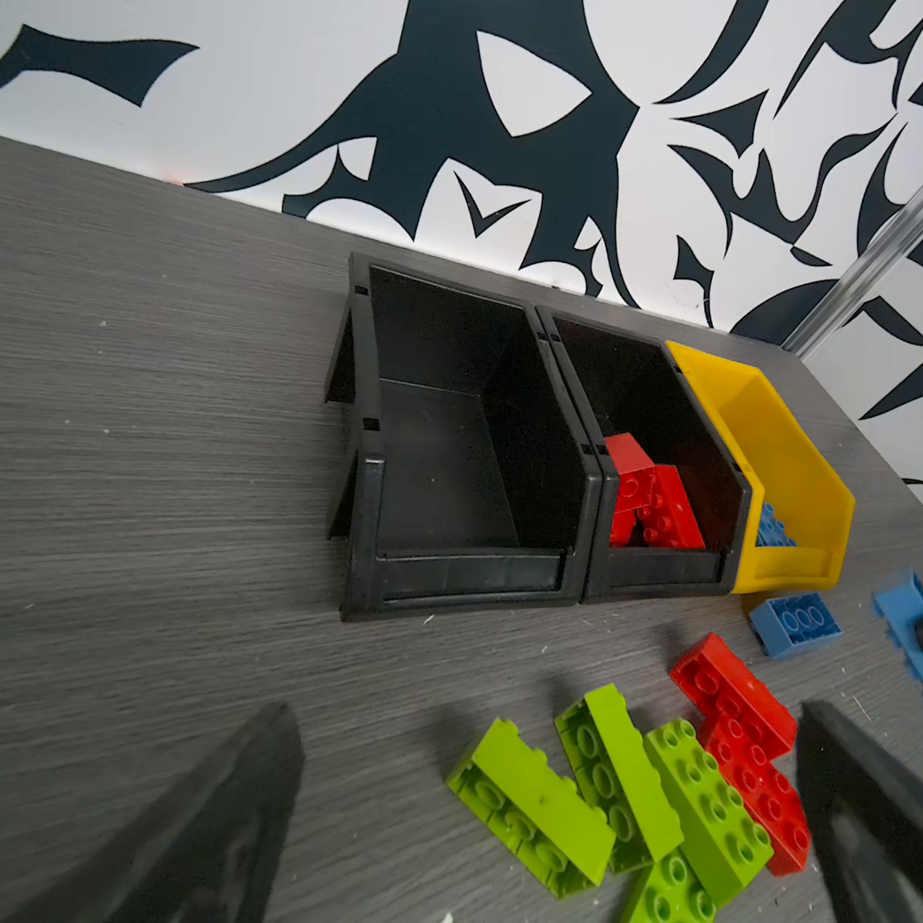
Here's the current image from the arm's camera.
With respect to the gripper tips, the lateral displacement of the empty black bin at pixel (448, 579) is 41 millimeters left.
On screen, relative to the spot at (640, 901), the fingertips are higher.
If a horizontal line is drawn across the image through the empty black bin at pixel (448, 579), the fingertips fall below it.
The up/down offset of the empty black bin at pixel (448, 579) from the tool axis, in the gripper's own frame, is 76 millimeters down.
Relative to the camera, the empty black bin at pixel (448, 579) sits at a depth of 245 millimeters.
